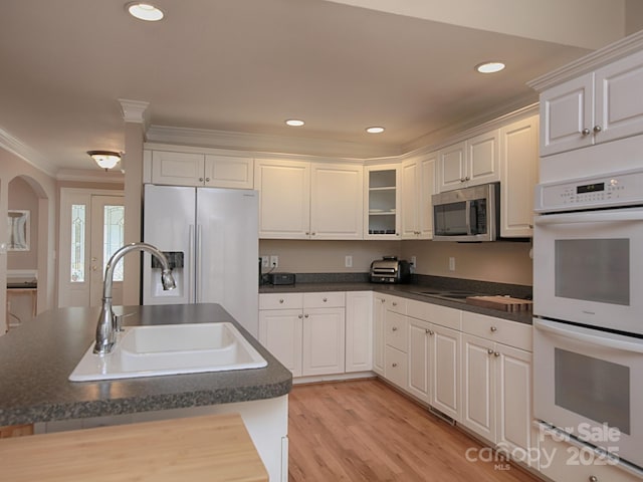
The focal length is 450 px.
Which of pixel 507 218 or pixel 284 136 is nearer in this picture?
pixel 507 218

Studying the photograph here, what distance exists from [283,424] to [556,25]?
2.35 meters

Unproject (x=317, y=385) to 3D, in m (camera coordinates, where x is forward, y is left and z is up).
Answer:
(4.07, 0.03, -1.29)

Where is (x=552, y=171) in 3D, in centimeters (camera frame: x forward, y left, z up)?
(220, -112, 34)

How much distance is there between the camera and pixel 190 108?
3.57 meters

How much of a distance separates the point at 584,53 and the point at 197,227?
9.14ft

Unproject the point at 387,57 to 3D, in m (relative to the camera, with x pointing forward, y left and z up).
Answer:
(2.56, -0.37, 1.04)

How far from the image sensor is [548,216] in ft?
7.13

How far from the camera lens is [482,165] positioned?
313 centimetres

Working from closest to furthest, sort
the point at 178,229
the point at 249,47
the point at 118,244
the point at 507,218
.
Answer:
1. the point at 249,47
2. the point at 507,218
3. the point at 178,229
4. the point at 118,244

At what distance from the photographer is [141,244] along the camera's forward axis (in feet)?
5.12

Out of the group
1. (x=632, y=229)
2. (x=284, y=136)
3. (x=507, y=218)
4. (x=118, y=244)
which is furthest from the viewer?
(x=118, y=244)

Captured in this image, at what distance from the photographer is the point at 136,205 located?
139 inches

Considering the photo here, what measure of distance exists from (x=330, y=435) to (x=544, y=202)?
1.94 m

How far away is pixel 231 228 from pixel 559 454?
2630 millimetres

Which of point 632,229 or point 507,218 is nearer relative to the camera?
point 632,229

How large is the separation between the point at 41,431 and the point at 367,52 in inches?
88.4

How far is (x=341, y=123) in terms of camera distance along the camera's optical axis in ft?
12.9

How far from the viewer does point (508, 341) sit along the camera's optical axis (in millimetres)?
2490

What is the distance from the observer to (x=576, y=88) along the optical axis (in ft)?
6.78

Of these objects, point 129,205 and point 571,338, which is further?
point 129,205

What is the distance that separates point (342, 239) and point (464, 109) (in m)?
1.59

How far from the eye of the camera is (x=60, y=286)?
6973mm
